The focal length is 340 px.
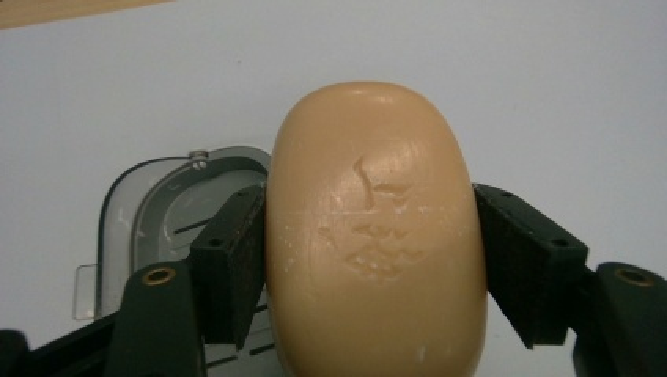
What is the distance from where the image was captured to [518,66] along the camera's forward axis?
0.906 ft

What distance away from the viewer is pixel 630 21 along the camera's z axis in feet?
1.009

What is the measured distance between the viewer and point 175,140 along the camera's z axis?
0.761ft

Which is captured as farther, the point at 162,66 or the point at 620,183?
the point at 162,66

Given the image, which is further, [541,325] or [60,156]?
[60,156]

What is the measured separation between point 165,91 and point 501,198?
0.244 m

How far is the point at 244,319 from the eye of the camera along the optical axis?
7.5cm

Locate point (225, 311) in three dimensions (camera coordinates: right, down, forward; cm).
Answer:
(-2.2, 2.5, 6.9)

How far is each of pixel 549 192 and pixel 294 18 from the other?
0.787 ft

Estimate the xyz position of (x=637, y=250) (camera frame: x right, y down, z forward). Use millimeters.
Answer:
(189, 39, 211)

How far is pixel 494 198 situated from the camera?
87mm

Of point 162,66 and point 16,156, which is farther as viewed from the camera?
point 162,66

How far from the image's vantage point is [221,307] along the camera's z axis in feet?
0.225

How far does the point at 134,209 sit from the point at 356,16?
0.239 metres

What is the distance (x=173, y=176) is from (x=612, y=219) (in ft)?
0.873

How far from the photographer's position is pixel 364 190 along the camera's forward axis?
0.264ft

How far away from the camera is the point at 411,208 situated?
80 millimetres

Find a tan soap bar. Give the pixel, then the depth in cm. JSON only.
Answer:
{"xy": [376, 236], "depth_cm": 7.7}
